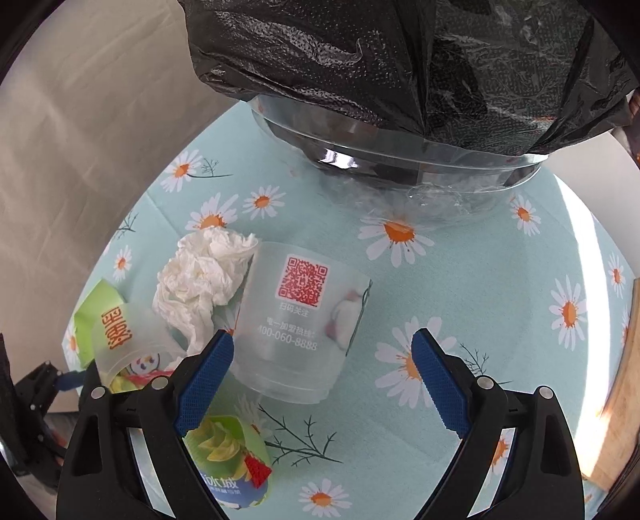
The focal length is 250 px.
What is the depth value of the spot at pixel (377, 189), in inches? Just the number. 5.8
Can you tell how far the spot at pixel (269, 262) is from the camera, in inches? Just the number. 4.4
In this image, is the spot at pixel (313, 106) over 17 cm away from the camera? No.
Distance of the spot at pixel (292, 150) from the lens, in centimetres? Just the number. 21.6
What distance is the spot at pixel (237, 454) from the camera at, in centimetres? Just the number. 8.9
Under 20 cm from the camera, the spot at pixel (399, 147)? Yes.
